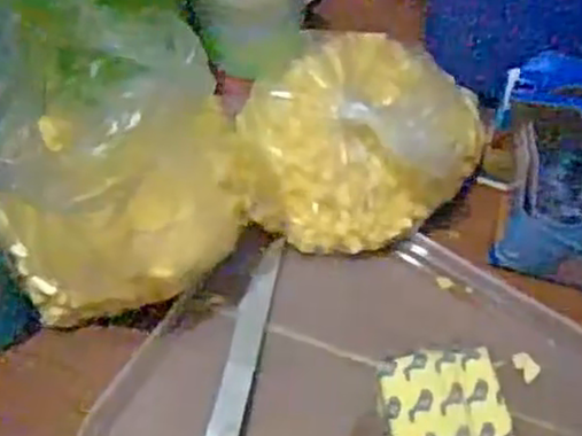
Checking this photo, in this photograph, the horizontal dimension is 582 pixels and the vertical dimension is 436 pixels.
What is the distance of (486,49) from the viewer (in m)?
0.57

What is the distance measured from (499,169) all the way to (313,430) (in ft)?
0.70

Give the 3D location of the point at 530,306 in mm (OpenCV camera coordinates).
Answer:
(155, 57, 520)

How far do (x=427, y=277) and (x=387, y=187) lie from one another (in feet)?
0.22

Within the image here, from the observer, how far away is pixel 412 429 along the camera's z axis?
44.9 cm

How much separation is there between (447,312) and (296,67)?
184mm

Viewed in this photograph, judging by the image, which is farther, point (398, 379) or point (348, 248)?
point (348, 248)

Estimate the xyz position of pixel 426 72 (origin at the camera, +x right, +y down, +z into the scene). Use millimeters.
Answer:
(94, -97, 552)

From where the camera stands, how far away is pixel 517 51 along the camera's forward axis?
1.845ft

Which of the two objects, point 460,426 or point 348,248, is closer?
point 460,426

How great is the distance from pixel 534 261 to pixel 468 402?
0.11 metres

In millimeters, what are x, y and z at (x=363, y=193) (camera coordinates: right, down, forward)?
(48, -15, 512)

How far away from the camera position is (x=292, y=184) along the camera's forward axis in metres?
0.51

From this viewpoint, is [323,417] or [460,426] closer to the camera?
[460,426]

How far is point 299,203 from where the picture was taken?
0.52 meters

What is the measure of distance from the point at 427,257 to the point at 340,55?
0.474 ft

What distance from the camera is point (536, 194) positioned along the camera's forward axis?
489 millimetres

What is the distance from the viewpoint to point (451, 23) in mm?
575

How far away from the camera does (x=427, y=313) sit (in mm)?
526

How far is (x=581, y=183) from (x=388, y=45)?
0.552ft

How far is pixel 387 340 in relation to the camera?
522 mm
